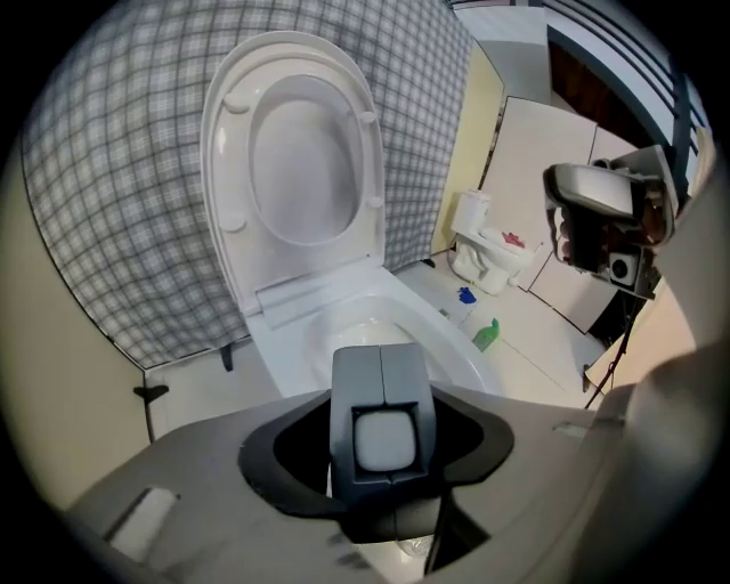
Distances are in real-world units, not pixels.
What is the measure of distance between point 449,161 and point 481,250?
0.673 metres

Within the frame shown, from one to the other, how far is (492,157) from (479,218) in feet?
2.836

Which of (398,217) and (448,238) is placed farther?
(448,238)

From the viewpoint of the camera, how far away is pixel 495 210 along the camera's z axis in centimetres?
137.9

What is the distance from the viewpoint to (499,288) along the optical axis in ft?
3.814

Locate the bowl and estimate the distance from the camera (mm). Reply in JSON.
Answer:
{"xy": [456, 354], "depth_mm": 301}

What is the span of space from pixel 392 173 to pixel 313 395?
2.806ft

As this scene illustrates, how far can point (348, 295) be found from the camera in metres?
0.385

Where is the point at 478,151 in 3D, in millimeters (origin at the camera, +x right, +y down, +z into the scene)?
(897, -1181, 1024)

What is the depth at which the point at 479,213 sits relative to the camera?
40.29 inches

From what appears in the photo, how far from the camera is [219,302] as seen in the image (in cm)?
51.0

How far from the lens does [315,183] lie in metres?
0.317

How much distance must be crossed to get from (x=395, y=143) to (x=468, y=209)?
734mm

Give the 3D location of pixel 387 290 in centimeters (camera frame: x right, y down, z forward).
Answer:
(4.4, -1.0, 42.1)

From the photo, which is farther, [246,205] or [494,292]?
[494,292]

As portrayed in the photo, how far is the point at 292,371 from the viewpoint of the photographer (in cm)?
24.1

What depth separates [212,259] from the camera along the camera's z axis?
1.385 feet

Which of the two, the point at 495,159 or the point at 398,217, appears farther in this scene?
the point at 495,159
